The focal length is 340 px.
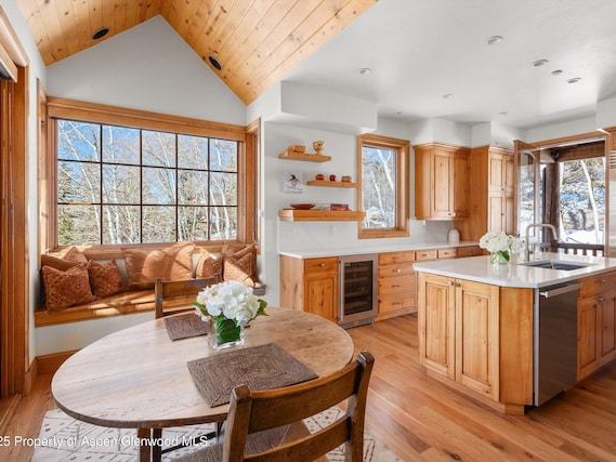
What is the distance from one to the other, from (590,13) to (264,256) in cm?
350

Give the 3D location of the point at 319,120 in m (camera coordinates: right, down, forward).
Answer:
(0.14, -1.25, 3.90)

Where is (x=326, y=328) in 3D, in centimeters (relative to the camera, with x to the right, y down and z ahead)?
(9, 47, 165)

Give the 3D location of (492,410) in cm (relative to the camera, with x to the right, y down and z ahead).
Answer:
(122, 119, 224)

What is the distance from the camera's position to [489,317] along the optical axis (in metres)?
2.23

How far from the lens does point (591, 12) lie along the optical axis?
242cm

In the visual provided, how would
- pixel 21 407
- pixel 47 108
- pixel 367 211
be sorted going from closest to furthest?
pixel 21 407
pixel 47 108
pixel 367 211

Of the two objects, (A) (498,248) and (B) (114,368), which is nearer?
(B) (114,368)

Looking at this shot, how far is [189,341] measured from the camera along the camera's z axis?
4.92 feet

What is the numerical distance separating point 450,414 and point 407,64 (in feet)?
9.81

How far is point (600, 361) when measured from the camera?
2.66 meters

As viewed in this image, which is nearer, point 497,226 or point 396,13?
point 396,13

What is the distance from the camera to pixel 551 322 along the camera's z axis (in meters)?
2.18

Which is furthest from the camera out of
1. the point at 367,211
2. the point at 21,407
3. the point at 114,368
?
the point at 367,211

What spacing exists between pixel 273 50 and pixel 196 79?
3.74ft

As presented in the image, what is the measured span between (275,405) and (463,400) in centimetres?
214

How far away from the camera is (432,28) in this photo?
267cm

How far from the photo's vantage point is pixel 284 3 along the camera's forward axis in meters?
2.73

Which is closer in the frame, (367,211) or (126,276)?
(126,276)

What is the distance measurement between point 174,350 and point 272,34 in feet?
9.26

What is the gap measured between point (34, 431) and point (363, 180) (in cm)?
417

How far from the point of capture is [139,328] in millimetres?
1675

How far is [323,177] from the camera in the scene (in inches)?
164
